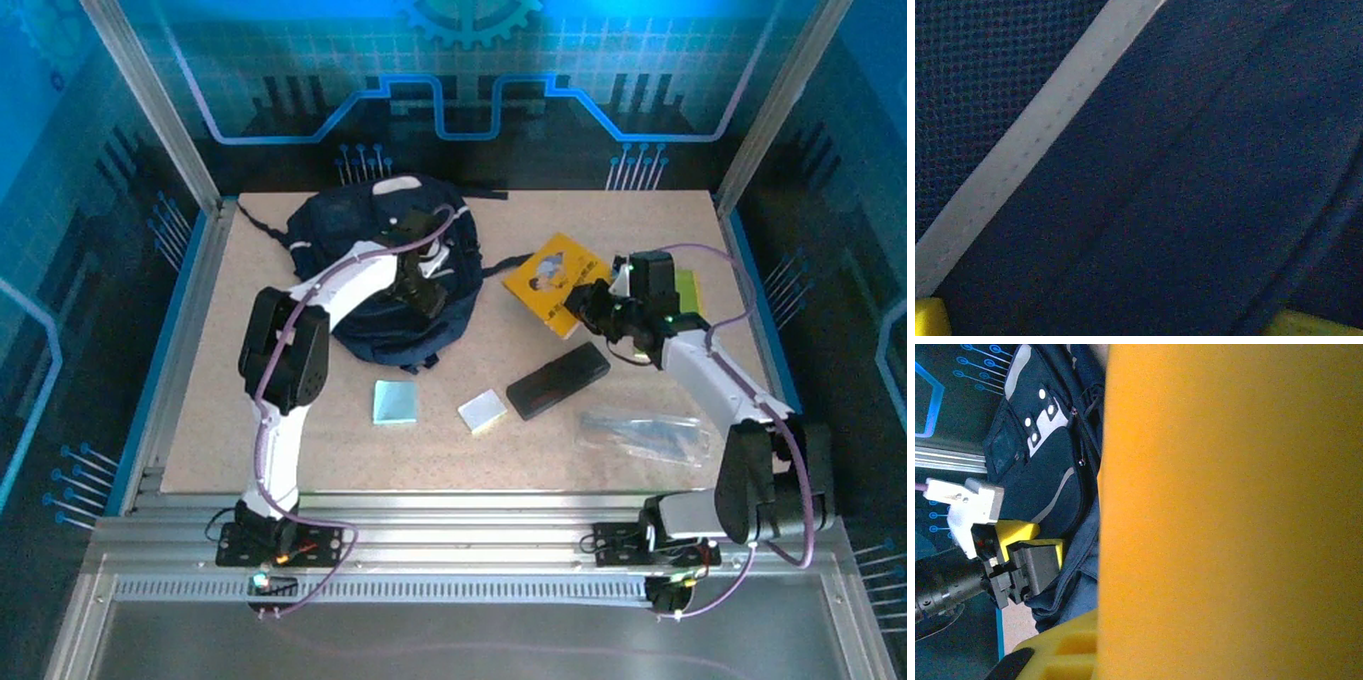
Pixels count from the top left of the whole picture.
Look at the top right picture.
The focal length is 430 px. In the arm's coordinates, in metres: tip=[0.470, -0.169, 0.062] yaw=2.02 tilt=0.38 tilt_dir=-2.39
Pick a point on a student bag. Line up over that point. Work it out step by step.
Student bag: at (1175, 180)
Where the gripper would land: (1092, 324)
Error right in the picture ≈ 0.017 m
Error up in the picture ≈ 0.032 m
Picture right, in the arm's axes = (cos(yaw), sin(yaw)) = (cos(2.02), sin(2.02)) = (-0.434, 0.901)
Picture up, in the arm's axes = (-sin(yaw), cos(yaw)) = (-0.901, -0.434)
Move = error right × picture right + error up × picture up = 0.017 × (-0.434, 0.901) + 0.032 × (-0.901, -0.434) = (-0.036, 0.001) m
Target = tip + move = (0.470, -0.169) + (-0.036, 0.001) = (0.434, -0.168) m
Length of the move = √((-0.036)² + 0.001²) = 0.036 m
Lined up already (within 0.02 m)? 0.036 ≥ 0.02, so no
